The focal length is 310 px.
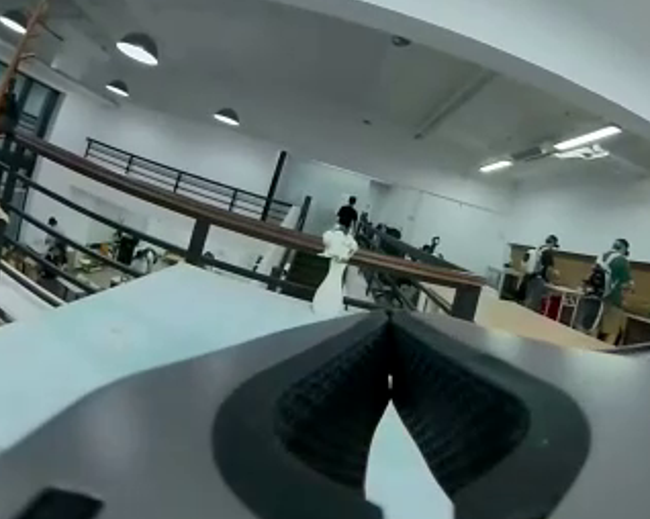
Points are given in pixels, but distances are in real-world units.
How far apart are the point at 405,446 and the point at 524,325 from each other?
146.9 centimetres

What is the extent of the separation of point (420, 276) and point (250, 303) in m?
0.714

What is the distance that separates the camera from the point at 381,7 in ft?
3.663

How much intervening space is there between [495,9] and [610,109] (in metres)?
0.953

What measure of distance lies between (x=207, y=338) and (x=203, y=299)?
9.53 inches

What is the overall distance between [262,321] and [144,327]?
0.349 m

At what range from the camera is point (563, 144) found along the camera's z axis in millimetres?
3267

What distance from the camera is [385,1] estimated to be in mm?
1110

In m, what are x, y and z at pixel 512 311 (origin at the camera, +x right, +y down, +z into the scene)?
(1.270, 0.431, 1.981)

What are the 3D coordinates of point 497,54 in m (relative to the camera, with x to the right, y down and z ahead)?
(0.867, -1.007, 1.160)

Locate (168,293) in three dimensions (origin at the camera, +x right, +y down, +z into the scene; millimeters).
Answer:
(-468, 117, 943)

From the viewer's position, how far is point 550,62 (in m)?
1.112

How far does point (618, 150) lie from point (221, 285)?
4.901 metres

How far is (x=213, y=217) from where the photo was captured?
4.400 feet

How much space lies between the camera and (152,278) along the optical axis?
1.000m

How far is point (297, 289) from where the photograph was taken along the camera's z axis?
1402 mm

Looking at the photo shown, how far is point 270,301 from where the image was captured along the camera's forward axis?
116.9 centimetres

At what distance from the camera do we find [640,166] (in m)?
2.886
